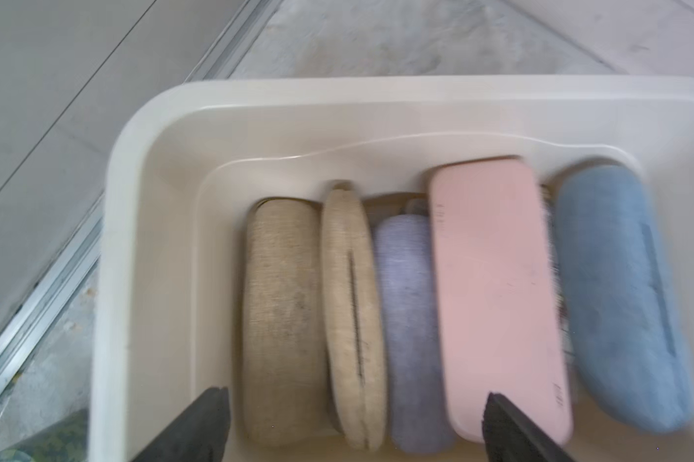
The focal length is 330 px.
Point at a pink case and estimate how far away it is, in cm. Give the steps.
Location: (500, 334)
Edges: (438, 311), (555, 298)
Span in pixels = √((555 − 438)² + (311 − 298)²) = 118 px
Physical span ≈ 7.2 cm
Distance = focal length × physical span / span in pixels = 330 × 7.2 / 118 = 20.1 cm
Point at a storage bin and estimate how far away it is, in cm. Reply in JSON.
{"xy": [221, 145], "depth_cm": 17.7}
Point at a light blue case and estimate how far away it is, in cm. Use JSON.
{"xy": [631, 354], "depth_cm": 20.3}
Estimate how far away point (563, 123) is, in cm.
19.2
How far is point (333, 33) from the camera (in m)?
0.348
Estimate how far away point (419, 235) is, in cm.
25.2
